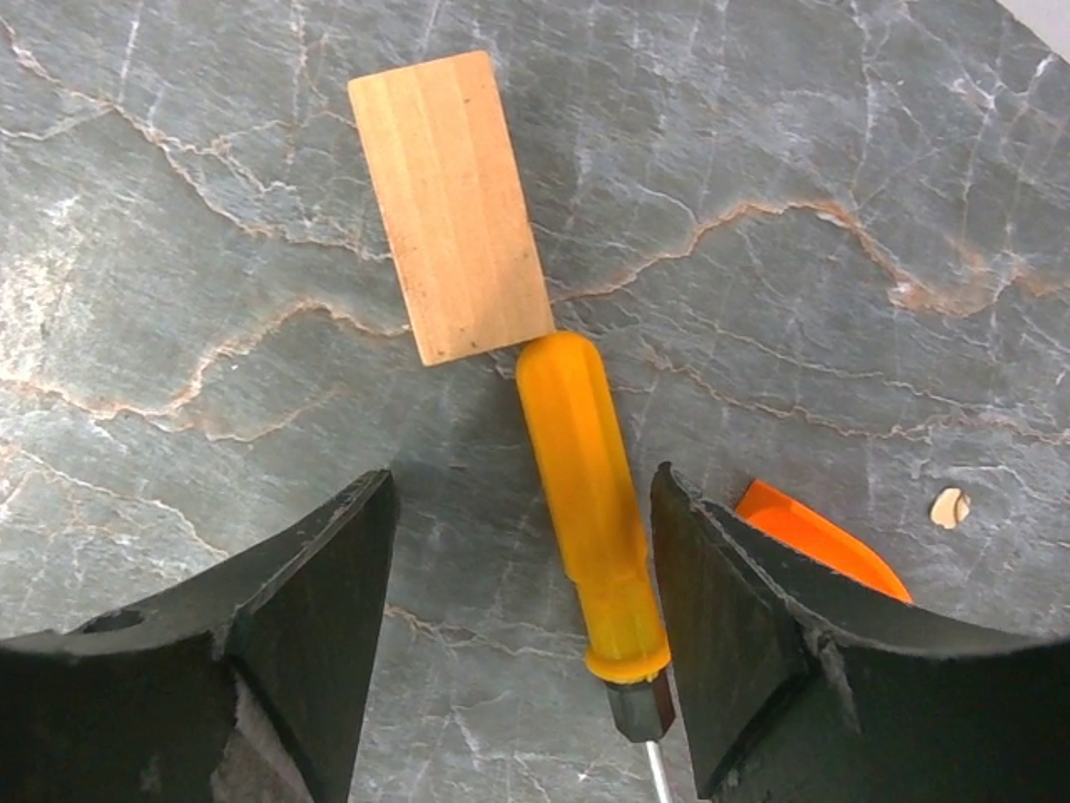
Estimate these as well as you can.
(1) Depth estimate for the small wooden block at pixel (450, 201), please.
1. 9.9 inches 2. 7.0 inches 3. 3.5 inches 4. 4.9 inches
Solution: 4. 4.9 inches
(2) depth of the orange-handled screwdriver at pixel (584, 485)
1. 5.7 inches 2. 3.5 inches
Solution: 1. 5.7 inches
(3) Estimate the small wooden block at pixel (450, 201)'s real width, not how big it looks in the image.
1. 3.3 inches 2. 0.5 inches 3. 0.9 inches 4. 1.8 inches
Solution: 3. 0.9 inches
(4) Roughly how long would you say the small wooden block at pixel (450, 201) is?
1. 2.0 inches 2. 4.2 inches
Solution: 1. 2.0 inches
